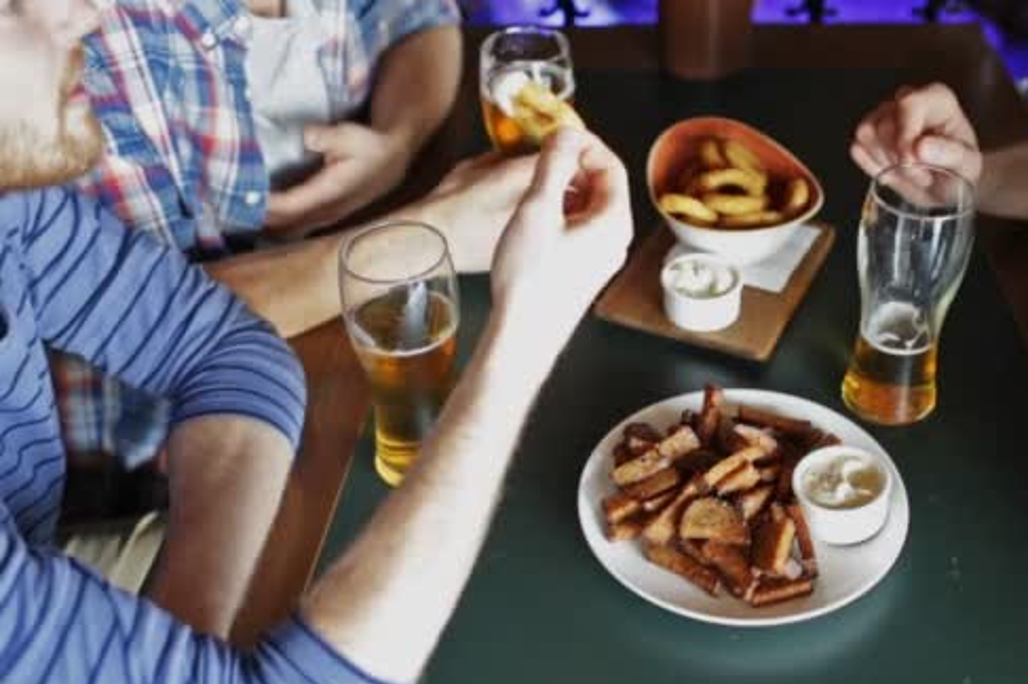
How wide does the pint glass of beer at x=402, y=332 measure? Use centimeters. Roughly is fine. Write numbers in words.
Eight centimetres
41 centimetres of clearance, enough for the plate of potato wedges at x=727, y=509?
Yes
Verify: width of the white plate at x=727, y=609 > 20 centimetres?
Yes
